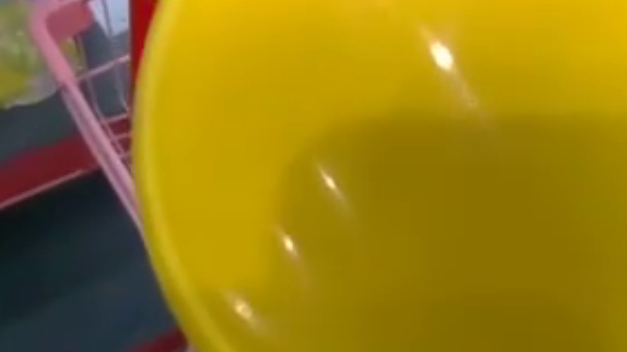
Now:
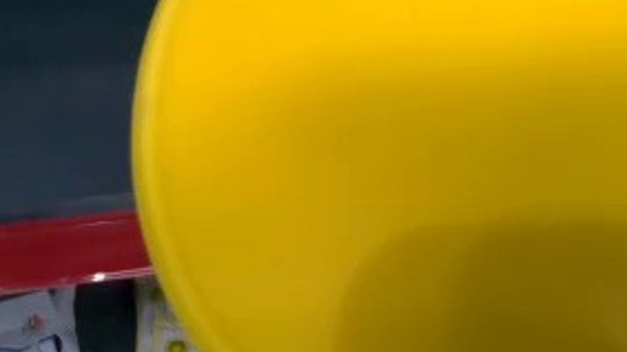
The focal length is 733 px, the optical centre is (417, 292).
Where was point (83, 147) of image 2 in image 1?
out of view
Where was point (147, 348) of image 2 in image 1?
out of view
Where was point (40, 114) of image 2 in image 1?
out of view
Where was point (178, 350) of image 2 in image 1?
out of view
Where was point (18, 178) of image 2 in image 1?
out of view
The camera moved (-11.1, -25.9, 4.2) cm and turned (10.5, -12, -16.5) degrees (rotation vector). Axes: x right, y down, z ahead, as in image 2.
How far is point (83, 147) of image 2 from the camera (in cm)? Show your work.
Match in image 1: out of view, so can't triangulate
Depth by eye ≈ 42.4 cm
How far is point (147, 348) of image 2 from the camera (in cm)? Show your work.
Match in image 1: out of view, so can't triangulate
Depth by eye ≈ 77.7 cm
